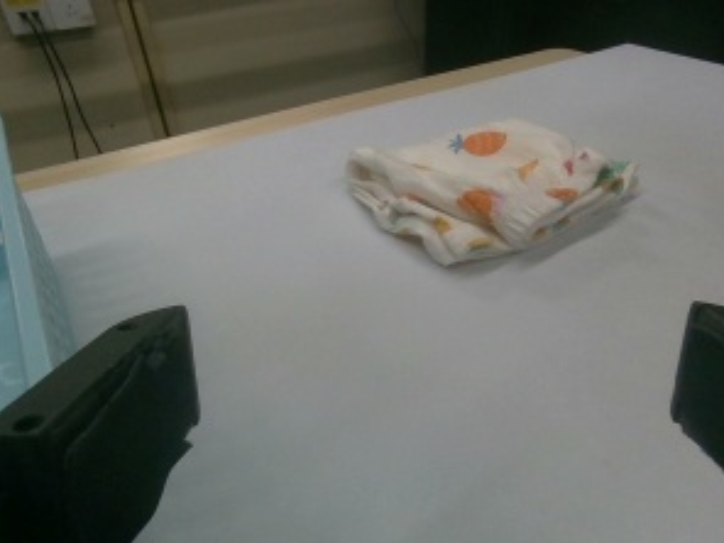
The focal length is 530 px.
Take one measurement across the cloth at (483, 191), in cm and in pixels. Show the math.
Physical span ≈ 15.9 cm
Endpoints: (372, 212), (631, 164)
Apparent span = √((631 - 372)² + (212 - 164)²) = 263 px
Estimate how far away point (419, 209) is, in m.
0.292
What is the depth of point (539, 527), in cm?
17.1
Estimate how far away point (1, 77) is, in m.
1.148
